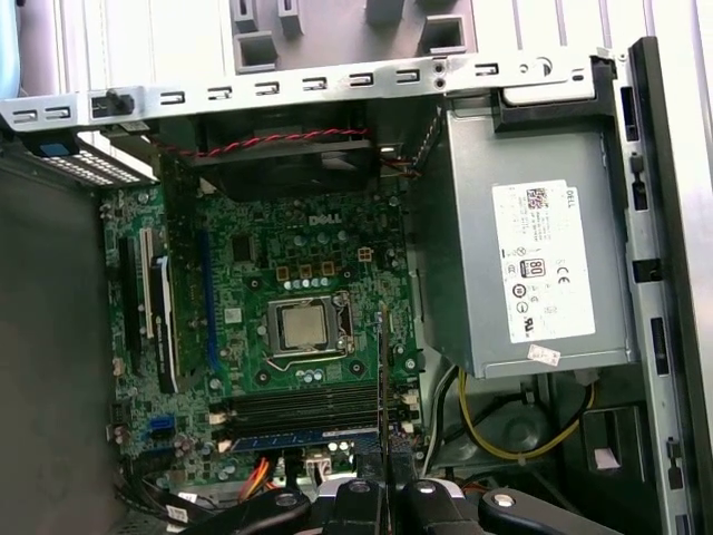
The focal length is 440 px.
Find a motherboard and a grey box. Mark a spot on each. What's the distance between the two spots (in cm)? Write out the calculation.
Motherboard: at (251, 309), depth ≈ 35.5 cm
Grey box: at (459, 268), depth ≈ 22.4 cm
Gap in the image plane ≈ 13.9 cm
Depth gap = 35.5 − 22.4 = 13.1 cm
Total distance = √(gap in the image plane² + depth gap²) = √(13.9² + 13.1²) = 19.1 cm
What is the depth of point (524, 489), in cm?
34.2
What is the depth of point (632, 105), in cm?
21.2
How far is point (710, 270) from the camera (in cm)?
37.8
